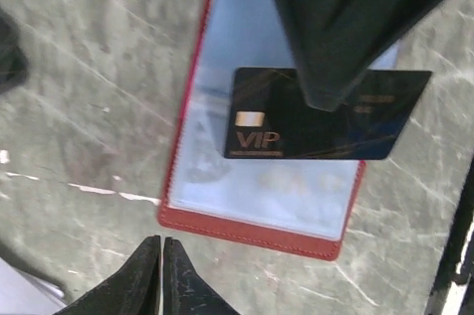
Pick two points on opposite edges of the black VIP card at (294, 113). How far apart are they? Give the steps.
True size ≈ 8.3 cm
Edges: (230, 112), (408, 116)
Apparent size = sqrt((408 - 230)^2 + (116 - 112)^2) = 178 px
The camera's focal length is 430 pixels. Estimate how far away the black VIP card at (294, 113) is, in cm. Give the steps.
Distance from the camera = focal length * true size / apparent size = 430 * 8.3 / 178 = 20.1 cm
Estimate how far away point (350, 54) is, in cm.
16.0
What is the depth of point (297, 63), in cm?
16.7
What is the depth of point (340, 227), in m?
0.24
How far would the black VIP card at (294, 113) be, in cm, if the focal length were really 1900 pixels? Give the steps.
Distance from the camera = focal length * true size / apparent size = 1900 * 8.3 / 178 = 88.6 cm
